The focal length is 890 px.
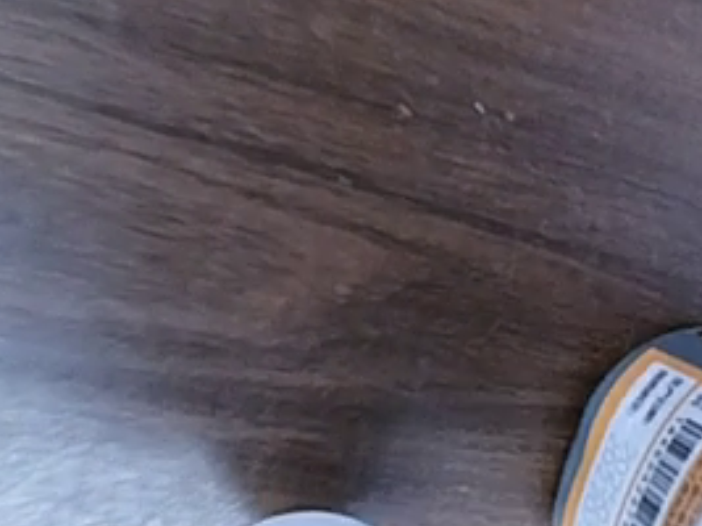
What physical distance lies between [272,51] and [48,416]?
0.068 m

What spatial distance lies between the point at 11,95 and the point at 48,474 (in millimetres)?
62

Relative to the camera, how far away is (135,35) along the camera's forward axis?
0.427 feet

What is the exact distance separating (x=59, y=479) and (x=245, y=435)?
3.2 centimetres

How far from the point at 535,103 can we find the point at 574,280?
0.099 ft

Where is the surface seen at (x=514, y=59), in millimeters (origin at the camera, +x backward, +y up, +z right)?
(-139, 33, 26)

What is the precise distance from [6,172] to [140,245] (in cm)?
2.4

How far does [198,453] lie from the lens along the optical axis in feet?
0.467

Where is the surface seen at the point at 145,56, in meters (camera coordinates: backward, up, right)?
(-0.131, 0.031, -0.031)

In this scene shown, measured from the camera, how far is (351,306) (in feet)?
0.466

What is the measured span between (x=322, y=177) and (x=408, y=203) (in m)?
0.014

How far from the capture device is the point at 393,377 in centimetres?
14.5

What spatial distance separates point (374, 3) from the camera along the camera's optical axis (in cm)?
13.5

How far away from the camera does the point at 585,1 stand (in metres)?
0.140

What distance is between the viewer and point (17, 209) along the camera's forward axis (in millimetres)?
132

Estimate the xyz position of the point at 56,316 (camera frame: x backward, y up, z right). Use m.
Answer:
(-0.135, -0.009, -0.046)

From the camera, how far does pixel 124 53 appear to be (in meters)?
0.130

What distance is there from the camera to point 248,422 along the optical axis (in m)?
0.143
